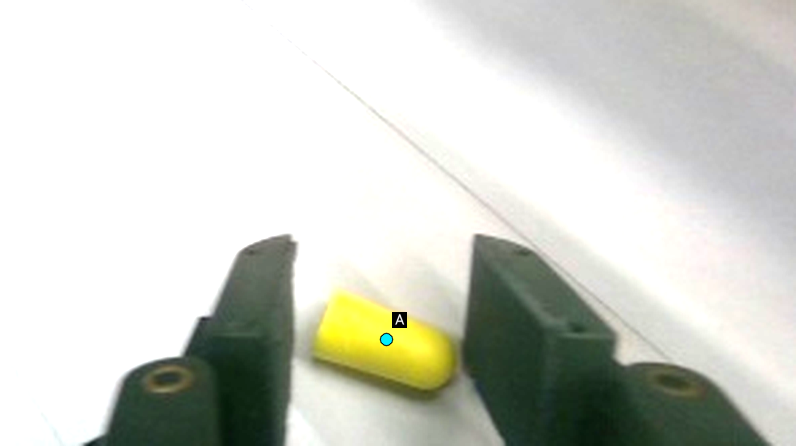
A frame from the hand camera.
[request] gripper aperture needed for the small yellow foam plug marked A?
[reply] 0.011 metres
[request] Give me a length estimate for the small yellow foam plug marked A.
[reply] 0.025 metres
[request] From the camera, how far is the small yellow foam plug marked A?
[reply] 0.100 metres
